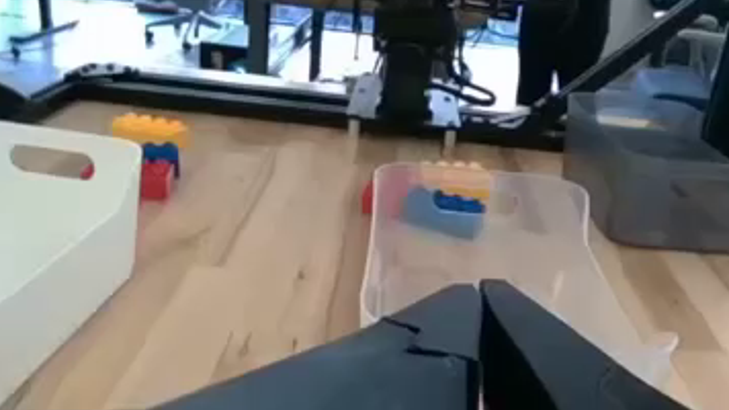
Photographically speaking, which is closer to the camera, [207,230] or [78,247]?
[78,247]

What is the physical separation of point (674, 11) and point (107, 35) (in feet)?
13.539

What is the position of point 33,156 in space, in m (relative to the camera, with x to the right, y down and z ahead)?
(-0.218, -0.032, 0.454)

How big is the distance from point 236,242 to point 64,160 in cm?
12.6

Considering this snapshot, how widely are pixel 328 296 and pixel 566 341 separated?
36.7cm

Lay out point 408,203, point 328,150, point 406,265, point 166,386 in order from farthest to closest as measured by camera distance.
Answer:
point 328,150
point 408,203
point 406,265
point 166,386

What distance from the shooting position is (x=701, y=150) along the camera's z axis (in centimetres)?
65.0

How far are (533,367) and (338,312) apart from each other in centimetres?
35.6

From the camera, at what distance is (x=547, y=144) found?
747 millimetres

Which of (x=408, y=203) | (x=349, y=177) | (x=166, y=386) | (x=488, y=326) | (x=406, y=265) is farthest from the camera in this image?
(x=349, y=177)

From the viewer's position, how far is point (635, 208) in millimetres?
531

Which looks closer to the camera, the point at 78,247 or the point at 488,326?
the point at 488,326

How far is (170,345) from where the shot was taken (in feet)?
1.246

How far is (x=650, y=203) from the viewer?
527 millimetres

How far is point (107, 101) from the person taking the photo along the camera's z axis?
763 mm

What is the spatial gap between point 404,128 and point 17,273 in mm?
438

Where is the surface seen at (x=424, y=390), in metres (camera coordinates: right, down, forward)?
(0.006, 0.018, 0.066)

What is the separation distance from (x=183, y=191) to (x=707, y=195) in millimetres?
434

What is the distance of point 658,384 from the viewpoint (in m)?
0.378

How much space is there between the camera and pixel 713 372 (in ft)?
1.298

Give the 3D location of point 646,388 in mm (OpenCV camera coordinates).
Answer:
(29, 19, 67)

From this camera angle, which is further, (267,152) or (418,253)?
(267,152)

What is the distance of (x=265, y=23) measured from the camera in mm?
2070
